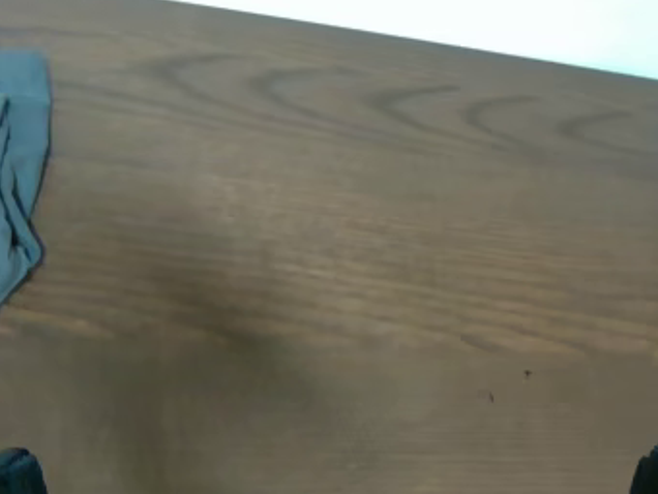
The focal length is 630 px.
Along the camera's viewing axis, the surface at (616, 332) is 50.5 centimeters out.
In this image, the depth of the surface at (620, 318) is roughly 51.4 centimeters.
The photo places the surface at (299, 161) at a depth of 52.8 centimeters.
